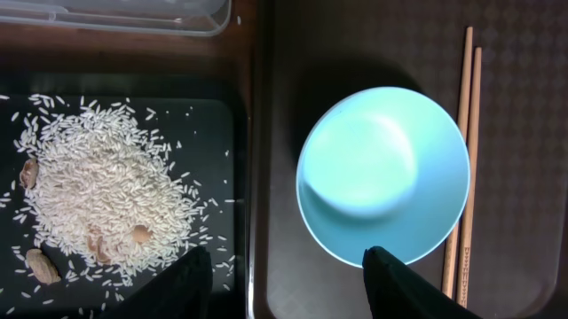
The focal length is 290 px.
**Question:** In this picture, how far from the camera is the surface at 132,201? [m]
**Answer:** 0.199 m

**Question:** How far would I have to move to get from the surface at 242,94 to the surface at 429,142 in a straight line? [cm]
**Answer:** 14.6 cm

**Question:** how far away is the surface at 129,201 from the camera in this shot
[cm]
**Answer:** 19.8 cm

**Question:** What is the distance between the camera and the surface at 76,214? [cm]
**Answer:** 19.8 cm

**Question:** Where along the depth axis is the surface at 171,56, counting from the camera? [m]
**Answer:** 0.206 m

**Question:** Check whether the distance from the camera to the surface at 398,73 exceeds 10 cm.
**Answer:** Yes

